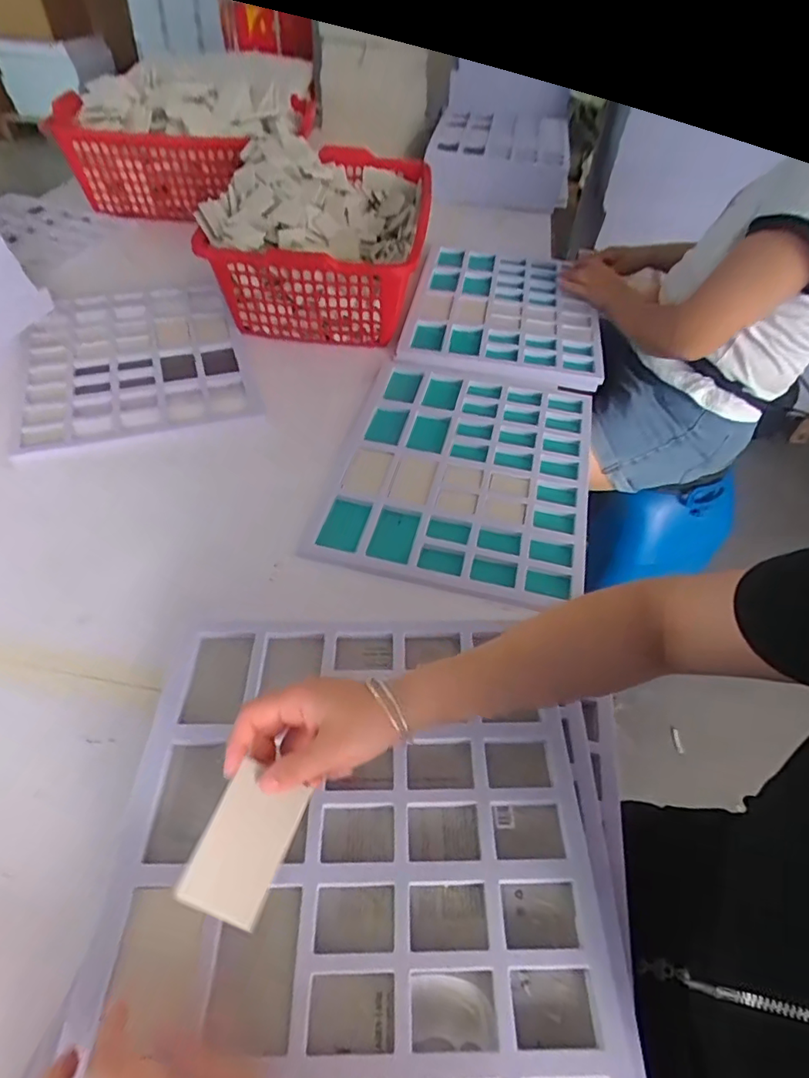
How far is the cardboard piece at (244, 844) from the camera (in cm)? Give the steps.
Endpoints: (258, 764), (194, 910)
True size ~ 10.6 cm
Apparent size = sqrt((258 - 194)**2 + (910 - 764)**2) = 159 px
Focal length ~ 550 px
Distance from the camera = focal length * true size / apparent size = 550 * 10.6 / 159 = 36.7 cm
